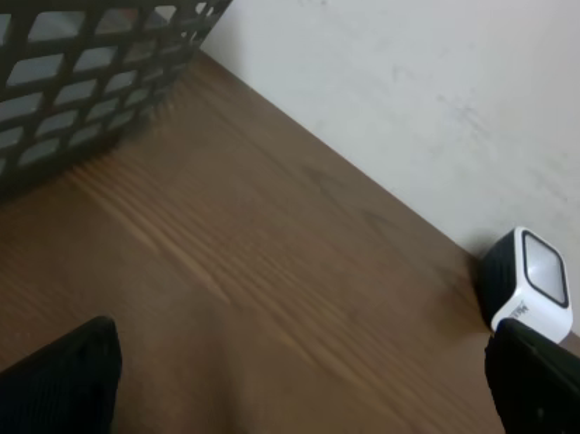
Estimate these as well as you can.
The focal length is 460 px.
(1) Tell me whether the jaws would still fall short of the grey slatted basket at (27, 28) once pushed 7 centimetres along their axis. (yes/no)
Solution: Yes
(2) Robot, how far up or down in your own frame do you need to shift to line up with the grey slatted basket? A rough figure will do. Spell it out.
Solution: Up by five centimetres
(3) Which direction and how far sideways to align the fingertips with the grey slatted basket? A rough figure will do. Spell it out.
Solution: Left by ten centimetres
